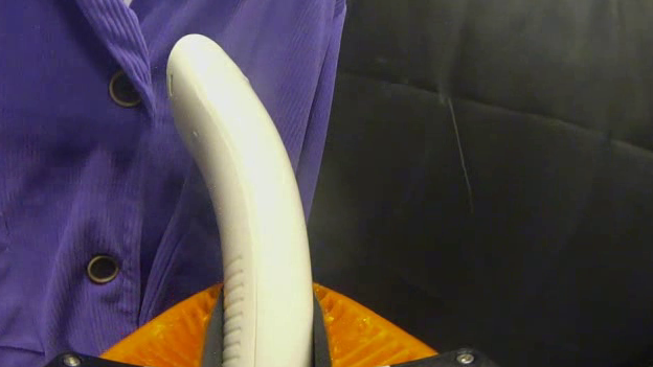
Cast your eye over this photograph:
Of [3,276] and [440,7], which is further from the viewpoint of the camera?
[440,7]

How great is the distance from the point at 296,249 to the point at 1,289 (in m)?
0.20

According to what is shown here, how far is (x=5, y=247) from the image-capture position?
132mm

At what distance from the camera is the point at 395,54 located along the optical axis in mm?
685

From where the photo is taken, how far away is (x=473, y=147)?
1.862 ft

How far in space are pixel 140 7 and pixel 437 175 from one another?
55.6 centimetres

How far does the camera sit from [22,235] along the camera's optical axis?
0.452 ft

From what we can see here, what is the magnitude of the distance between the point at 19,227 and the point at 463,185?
599 millimetres

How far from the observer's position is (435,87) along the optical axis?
2.045 feet

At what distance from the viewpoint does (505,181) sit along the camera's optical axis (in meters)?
0.52

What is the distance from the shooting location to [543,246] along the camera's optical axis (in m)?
0.47

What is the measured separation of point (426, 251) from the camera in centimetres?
59.4

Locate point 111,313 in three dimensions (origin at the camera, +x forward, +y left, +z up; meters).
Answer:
(0.177, 0.132, -0.103)

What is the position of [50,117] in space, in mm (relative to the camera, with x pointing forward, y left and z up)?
(133, 142, 35)

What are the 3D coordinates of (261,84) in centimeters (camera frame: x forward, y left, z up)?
(21.3, 4.2, 7.5)

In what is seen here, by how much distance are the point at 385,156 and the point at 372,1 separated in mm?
458

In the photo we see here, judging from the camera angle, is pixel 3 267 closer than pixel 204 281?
Yes

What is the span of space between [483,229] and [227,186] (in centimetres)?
53.0

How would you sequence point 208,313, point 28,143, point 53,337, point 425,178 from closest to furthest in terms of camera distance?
point 208,313
point 28,143
point 53,337
point 425,178

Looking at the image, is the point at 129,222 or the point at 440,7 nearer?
the point at 129,222

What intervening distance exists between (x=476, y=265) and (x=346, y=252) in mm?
263

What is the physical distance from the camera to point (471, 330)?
0.52 metres

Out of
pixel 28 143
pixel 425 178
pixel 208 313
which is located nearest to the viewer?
pixel 208 313
